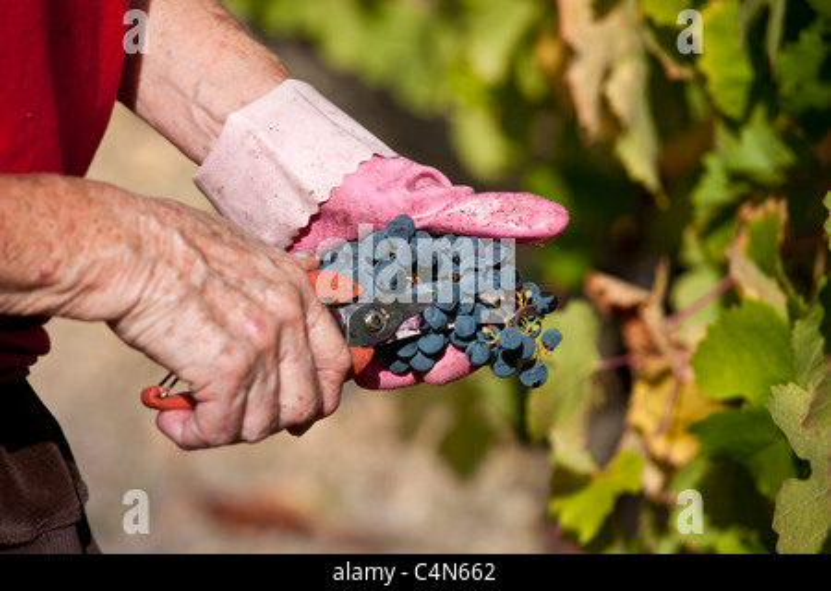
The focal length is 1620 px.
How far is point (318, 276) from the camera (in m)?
1.026
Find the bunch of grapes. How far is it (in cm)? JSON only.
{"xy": [453, 300], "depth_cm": 102.4}
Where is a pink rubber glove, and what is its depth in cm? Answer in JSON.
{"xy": [349, 187], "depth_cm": 109.9}
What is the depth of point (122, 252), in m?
0.948
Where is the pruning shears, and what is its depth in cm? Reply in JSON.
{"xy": [348, 318], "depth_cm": 102.0}
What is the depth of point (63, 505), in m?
1.067
